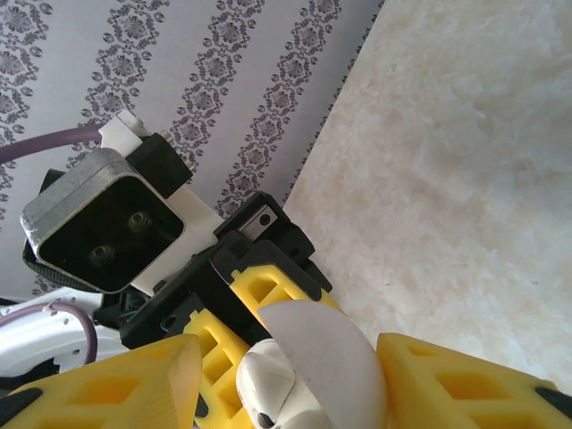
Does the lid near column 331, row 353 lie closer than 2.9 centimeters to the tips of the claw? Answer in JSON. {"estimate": true}
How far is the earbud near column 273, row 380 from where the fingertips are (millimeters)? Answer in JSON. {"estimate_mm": 10}
